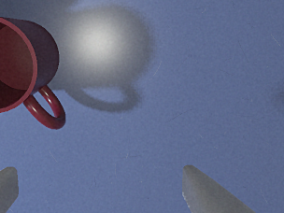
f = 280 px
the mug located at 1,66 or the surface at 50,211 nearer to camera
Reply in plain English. The mug located at 1,66, it seems.
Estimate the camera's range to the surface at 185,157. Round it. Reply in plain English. That's 30 cm.
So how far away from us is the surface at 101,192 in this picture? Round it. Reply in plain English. Approximately 31 cm.
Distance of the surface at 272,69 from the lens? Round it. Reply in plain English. I'd say 29 cm.
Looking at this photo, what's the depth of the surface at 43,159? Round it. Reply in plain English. The camera is 29 cm from the surface at 43,159.
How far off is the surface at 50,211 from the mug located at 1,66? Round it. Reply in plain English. Around 16 cm, point to point.
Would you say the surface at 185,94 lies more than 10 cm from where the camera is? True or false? true
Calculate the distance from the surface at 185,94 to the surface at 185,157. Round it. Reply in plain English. 7 cm
